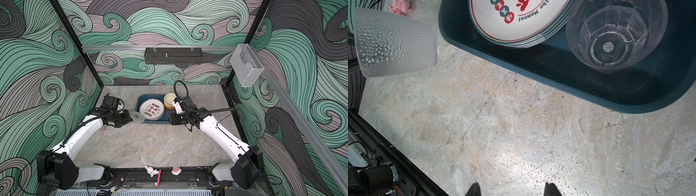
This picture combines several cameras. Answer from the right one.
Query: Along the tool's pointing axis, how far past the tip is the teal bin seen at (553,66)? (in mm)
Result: roughly 206 millimeters
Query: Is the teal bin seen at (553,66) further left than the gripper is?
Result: no
